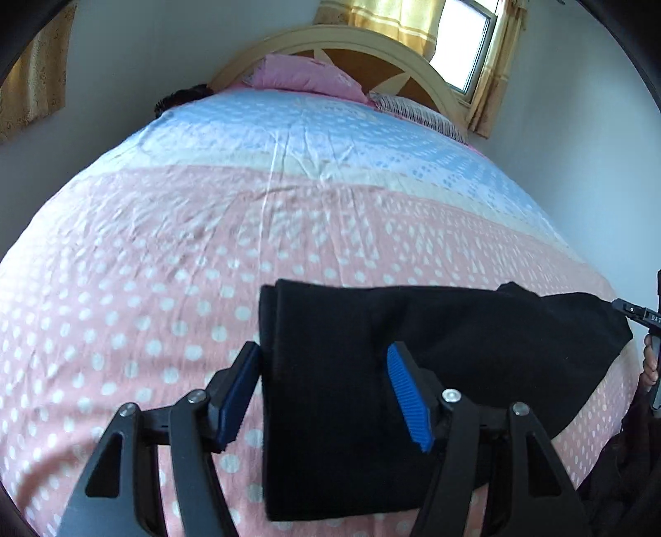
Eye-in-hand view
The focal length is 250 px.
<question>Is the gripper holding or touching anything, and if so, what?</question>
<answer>It doesn't appear to be holding anything, though its jaws are right over the black cloth.</answer>
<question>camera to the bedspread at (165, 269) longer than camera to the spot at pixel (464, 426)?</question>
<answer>yes</answer>
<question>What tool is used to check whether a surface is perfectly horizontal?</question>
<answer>a spirit level</answer>
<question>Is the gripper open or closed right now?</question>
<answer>The gripper is open, with its jaws spread apart.</answer>
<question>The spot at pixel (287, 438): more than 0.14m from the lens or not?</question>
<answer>no</answer>
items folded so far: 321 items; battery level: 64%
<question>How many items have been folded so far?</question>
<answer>So far, 321 items have been folded.</answer>
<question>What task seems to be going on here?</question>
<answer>folding a black garment</answer>
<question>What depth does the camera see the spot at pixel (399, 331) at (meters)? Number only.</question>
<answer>0.143</answer>
